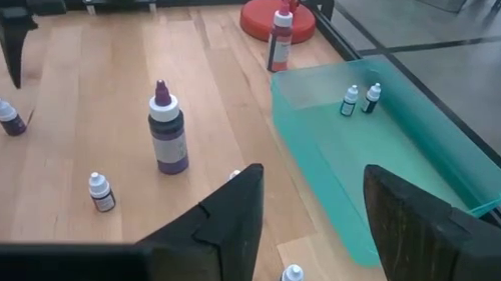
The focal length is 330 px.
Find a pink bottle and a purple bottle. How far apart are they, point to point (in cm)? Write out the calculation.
Pink bottle: pixel (279, 46), depth ≈ 50.6 cm
Purple bottle: pixel (165, 114), depth ≈ 31.3 cm
Offset in the image plane ≈ 15.7 cm
Depth offset = 50.6 - 31.3 = 19.3 cm
Total distance = sqrt(offset in the image plane^2 + depth offset^2) = sqrt(15.7^2 + 19.3^2) = 24.9 cm
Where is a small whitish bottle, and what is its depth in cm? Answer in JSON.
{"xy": [100, 191], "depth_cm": 31.1}
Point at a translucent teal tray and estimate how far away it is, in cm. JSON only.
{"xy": [406, 139], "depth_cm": 46.2}
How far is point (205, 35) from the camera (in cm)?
59.5
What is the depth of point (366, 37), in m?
2.43
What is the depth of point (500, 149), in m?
1.74
